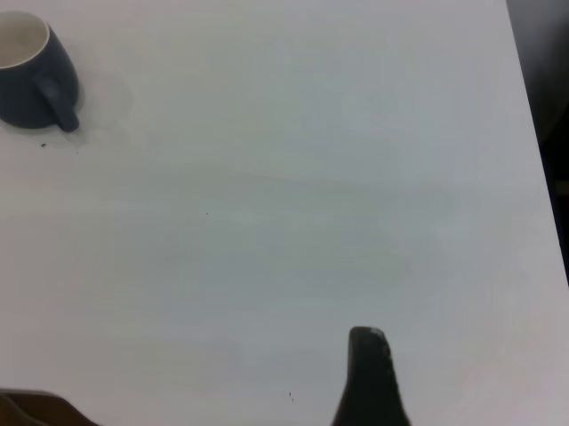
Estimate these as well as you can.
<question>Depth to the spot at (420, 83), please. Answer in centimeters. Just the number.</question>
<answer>61.0</answer>
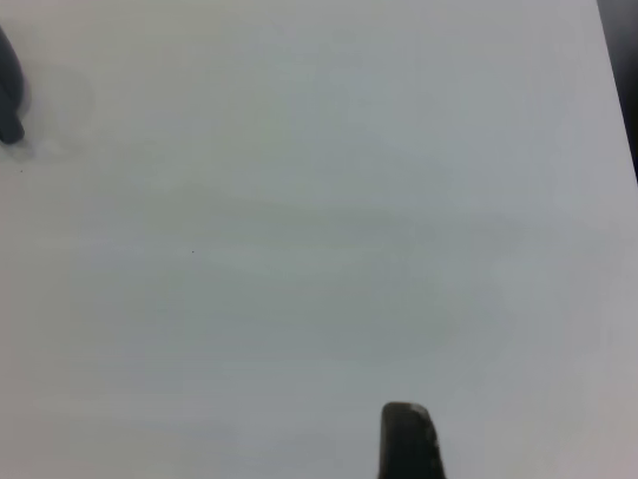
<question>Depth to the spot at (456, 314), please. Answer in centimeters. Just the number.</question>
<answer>50.7</answer>
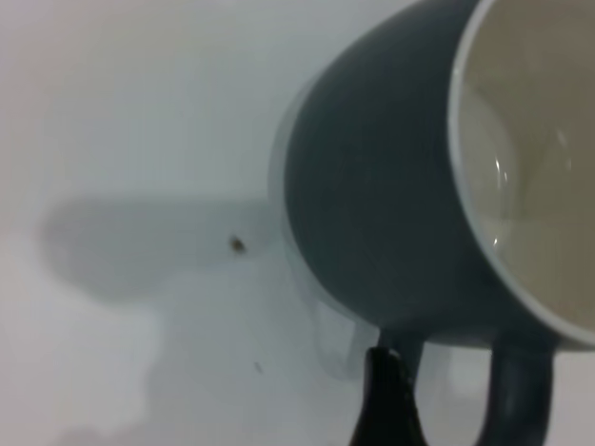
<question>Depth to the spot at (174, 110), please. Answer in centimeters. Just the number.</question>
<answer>17.6</answer>
